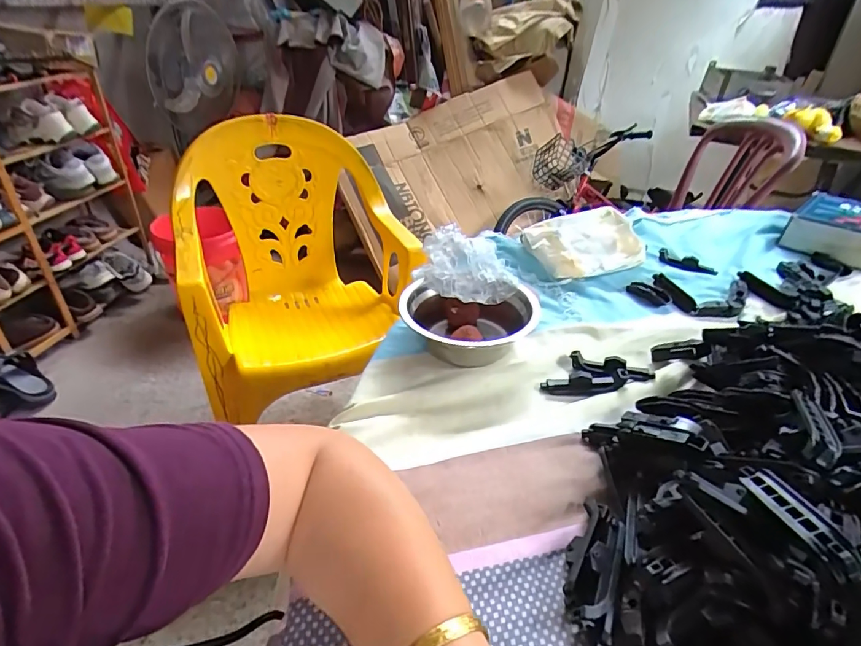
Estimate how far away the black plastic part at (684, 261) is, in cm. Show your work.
Edges: (658, 255), (717, 272)
Actual size ~ 8.1 cm
Apparent size = sqrt((717 - 658)**2 + (272 - 255)**2) = 61 px
Focal length ~ 470 px
Distance from the camera = focal length * actual size / apparent size = 470 * 8.1 / 61 = 62.4 cm
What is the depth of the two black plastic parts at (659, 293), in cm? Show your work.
Edges: (634, 281), (696, 312)
Actual size ~ 8.2 cm
Apparent size = sqrt((696 - 634)**2 + (312 - 281)**2) = 69 px
Distance from the camera = focal length * actual size / apparent size = 470 * 8.2 / 69 = 55.9 cm
